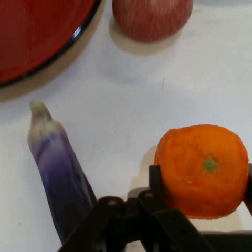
> Give the depth of the round orange fruit at (202,169) relative to the camera. [millimeters]
152 millimeters.
> Judging from the image, how far is the round orange fruit at (202,169) from the long glossy eggplant at (58,173) in millimeters?
111 millimeters.
> How far back from the lens is the long glossy eggplant at (58,173) in millimeters?
224 millimeters.
> the camera and the surface at (24,128) less than 600 millimeters apart?
Yes.
> What distance is the surface at (160,56) from the camera at in millimeters?
288 millimeters.
> depth of the surface at (101,204)
[millimeters]
130 millimeters.
